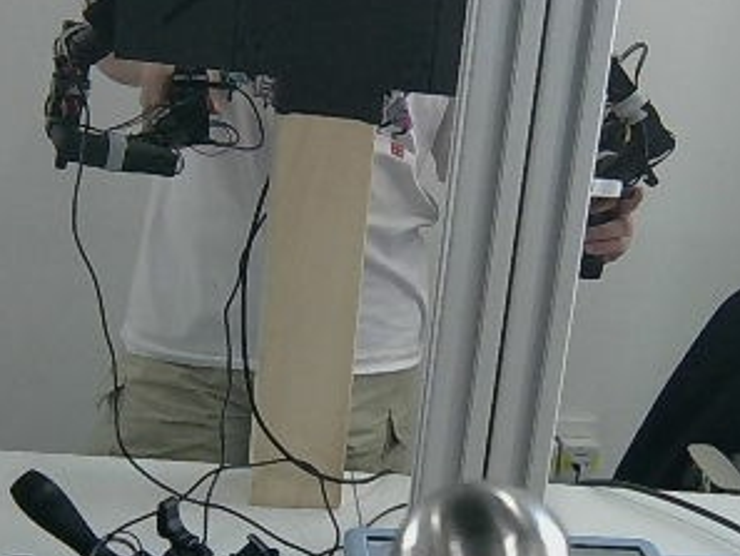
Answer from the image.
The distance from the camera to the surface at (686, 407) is 193.8 centimeters.
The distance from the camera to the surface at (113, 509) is 110.4 centimeters.
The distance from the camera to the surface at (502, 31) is 50.3 centimeters.
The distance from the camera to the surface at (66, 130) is 124.2 centimeters.
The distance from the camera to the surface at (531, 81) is 50.8 centimeters.
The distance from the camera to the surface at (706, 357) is 194.1 centimeters.
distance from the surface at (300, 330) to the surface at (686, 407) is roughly 101.5 centimeters
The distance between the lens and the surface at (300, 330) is 114.0 centimeters.
